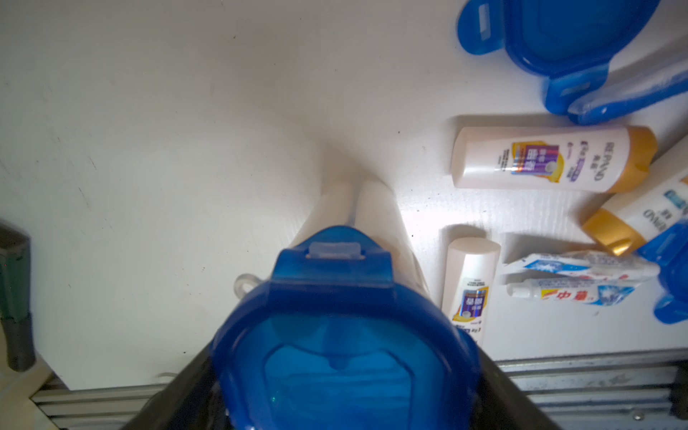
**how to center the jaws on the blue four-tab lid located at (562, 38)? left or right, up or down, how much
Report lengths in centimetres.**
13.2 cm right and 11.2 cm up

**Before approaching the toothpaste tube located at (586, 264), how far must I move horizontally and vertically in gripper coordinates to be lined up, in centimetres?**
19.4 cm right and 3.1 cm down

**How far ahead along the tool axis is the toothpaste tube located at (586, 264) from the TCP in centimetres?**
9.0 cm

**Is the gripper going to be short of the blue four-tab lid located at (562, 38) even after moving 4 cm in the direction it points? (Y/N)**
Y

